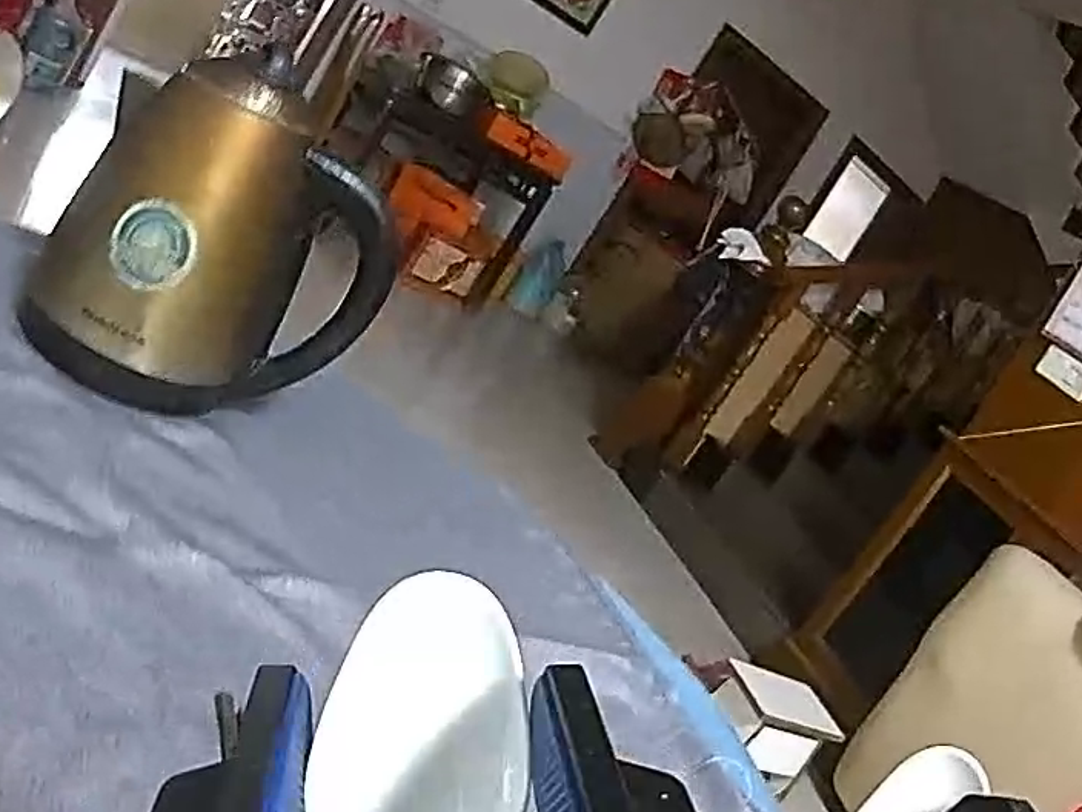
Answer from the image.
Q: Would the brass kettle sit on the right once the photo is rotated through 180 degrees?
(1) yes (2) no
A: 1
Q: If the left half of the photo were blacked out, could you still see the brass kettle?
(1) no (2) yes
A: 1
